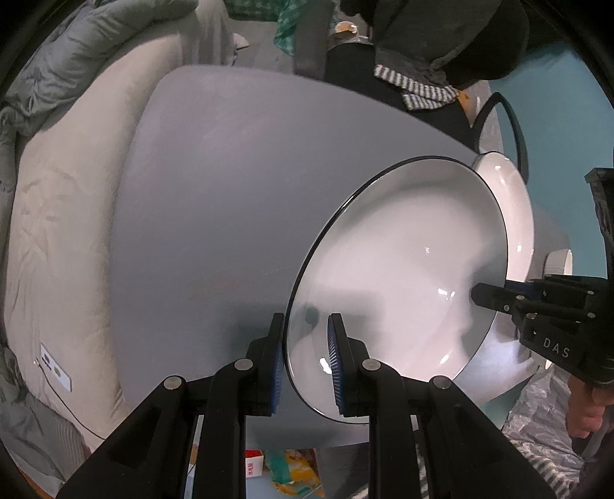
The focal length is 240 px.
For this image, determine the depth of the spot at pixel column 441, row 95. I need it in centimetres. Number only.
42.1

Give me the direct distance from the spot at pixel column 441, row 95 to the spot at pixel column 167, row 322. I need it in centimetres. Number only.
70.7

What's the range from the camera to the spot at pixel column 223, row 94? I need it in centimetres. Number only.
15.9

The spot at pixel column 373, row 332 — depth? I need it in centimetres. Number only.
15.0

